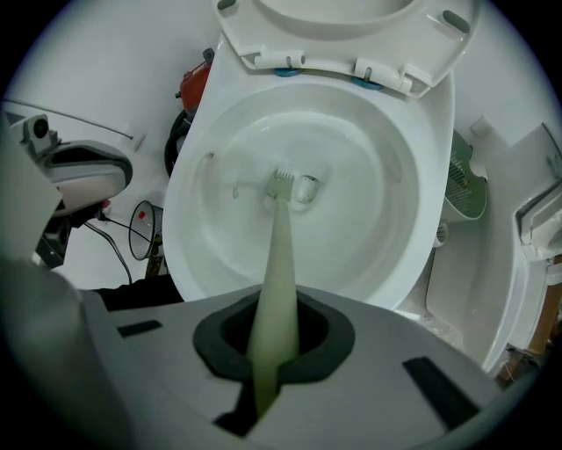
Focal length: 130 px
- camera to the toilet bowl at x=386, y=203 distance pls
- About 6.6 inches.
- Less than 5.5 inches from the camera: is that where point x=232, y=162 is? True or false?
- false
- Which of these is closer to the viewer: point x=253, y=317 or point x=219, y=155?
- The closer one is point x=253, y=317.
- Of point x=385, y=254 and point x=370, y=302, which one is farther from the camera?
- Point x=385, y=254 is further.
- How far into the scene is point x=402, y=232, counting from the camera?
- Roughly 4.6 inches from the viewpoint.
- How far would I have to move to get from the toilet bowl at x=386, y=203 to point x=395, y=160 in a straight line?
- About 2.6 inches.
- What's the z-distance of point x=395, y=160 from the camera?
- It's roughly 5.9 inches from the lens.
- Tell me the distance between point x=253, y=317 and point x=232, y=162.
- They're about 10.5 inches apart.
